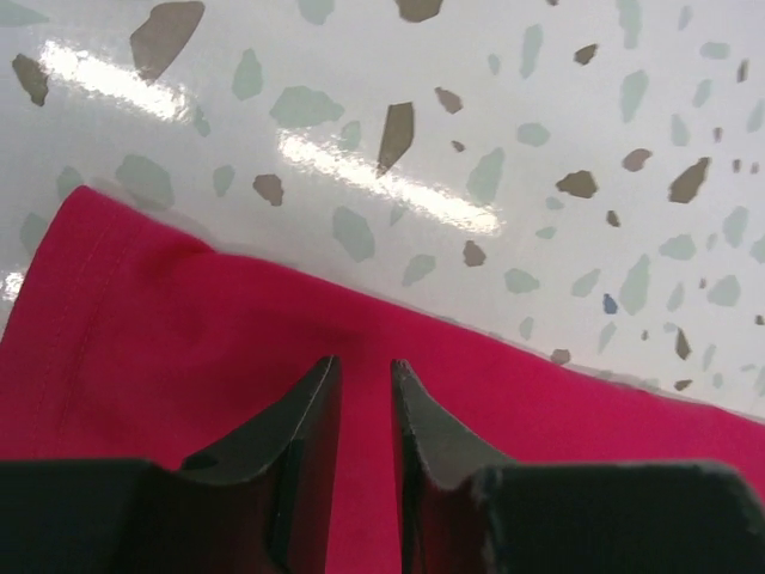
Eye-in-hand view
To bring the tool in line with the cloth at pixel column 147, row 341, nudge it left.
